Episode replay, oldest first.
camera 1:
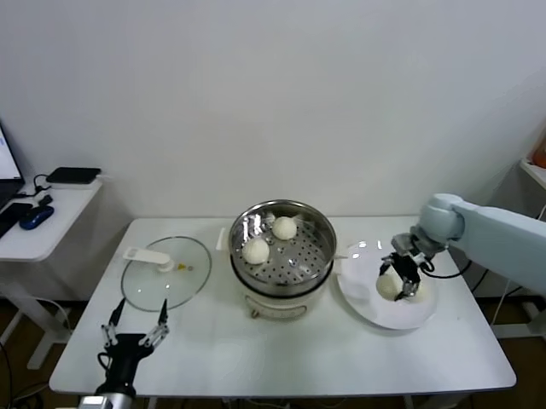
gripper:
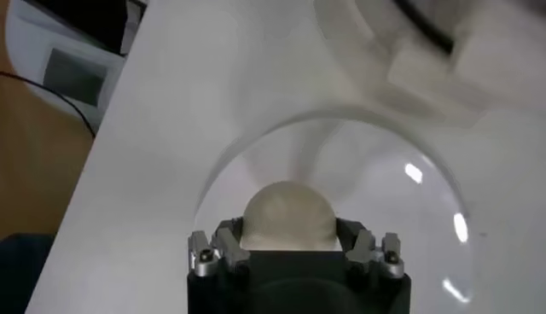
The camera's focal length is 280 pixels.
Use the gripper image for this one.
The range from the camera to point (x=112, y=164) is 0.32 m.
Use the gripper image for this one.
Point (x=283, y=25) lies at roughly 0.34 m from the camera.
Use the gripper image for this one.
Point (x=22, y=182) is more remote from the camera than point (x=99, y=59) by 0.22 m.
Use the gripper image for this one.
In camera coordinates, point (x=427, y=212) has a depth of 0.32 m.
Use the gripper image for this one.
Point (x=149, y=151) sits 0.32 m from the camera.
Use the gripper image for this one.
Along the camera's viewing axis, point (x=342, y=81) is 0.34 m out.
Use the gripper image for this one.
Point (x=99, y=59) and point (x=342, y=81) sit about 0.78 m from each other.
